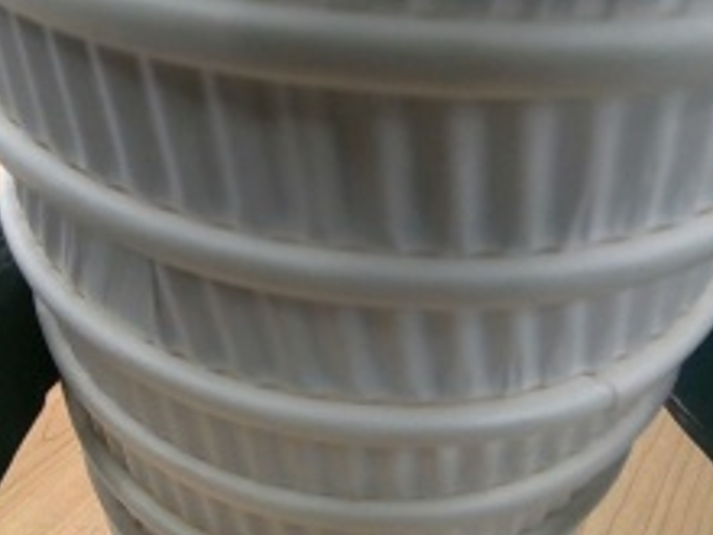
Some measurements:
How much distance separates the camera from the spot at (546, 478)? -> about 59 mm
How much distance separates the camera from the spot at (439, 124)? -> about 36 mm
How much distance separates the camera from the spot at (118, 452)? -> about 66 mm
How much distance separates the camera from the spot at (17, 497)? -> about 258 mm
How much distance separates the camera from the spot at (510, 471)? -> about 56 mm
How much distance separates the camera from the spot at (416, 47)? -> about 33 mm
